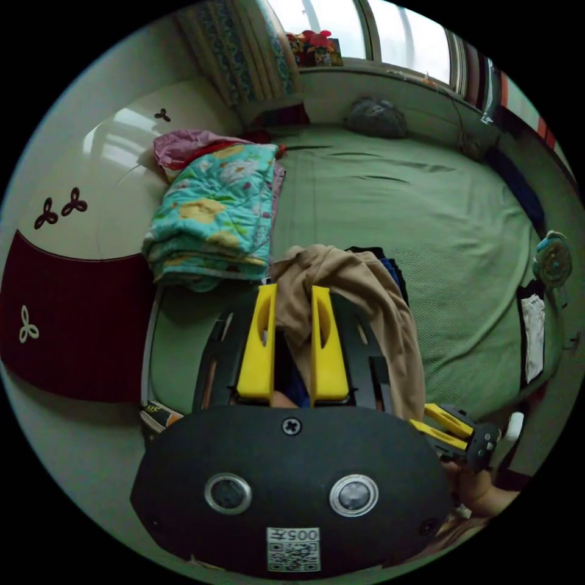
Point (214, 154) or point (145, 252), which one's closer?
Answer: point (145, 252)
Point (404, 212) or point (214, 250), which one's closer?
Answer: point (214, 250)
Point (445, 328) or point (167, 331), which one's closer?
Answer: point (445, 328)
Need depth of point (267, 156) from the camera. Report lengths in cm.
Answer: 52.2cm
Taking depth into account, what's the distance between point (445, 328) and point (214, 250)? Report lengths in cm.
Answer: 70.3cm
